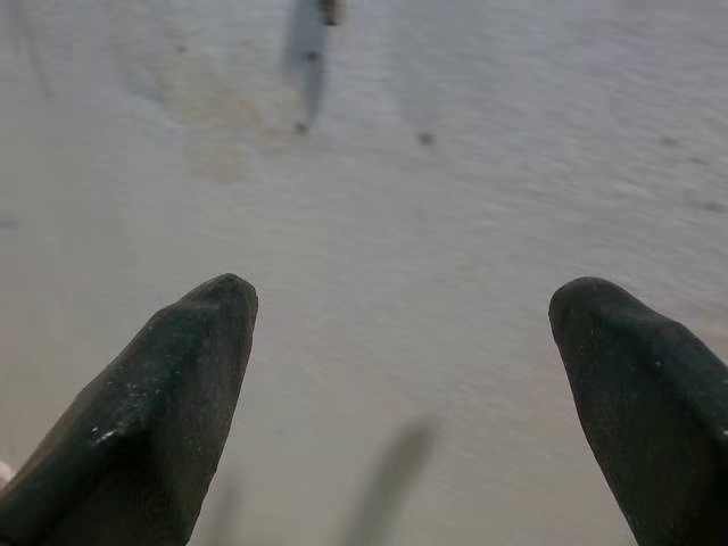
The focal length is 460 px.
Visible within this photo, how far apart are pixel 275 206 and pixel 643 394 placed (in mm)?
165

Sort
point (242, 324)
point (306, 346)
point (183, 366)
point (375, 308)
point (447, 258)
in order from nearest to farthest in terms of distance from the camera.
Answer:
point (183, 366), point (242, 324), point (447, 258), point (375, 308), point (306, 346)

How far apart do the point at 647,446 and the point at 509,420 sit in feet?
0.379

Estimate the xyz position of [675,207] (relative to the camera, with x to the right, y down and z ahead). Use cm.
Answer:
(8.4, -1.7, 12.3)

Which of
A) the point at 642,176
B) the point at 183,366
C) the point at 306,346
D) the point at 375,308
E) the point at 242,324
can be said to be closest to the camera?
the point at 183,366

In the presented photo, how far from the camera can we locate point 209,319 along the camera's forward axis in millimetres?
75

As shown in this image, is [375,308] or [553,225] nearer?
[553,225]

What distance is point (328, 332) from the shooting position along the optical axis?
21.9cm

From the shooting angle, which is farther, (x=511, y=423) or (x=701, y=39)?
(x=511, y=423)

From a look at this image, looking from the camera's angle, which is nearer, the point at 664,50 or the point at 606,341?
the point at 606,341

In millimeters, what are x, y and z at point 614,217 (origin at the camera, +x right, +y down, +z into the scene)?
(72, -15, 131)

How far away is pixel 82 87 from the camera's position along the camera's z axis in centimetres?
24.4

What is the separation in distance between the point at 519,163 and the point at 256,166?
0.373 ft

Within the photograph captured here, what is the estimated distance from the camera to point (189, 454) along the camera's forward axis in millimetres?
68

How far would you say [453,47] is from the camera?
0.444 feet

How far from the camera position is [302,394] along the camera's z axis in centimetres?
25.0

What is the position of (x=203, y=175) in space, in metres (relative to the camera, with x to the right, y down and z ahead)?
(-0.078, -0.045, 0.223)

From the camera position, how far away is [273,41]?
170 millimetres

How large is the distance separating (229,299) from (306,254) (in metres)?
0.121

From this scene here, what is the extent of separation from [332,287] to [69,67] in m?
0.186

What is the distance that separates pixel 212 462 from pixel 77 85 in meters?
0.247

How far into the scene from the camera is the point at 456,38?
134 millimetres

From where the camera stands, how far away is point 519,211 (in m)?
0.145
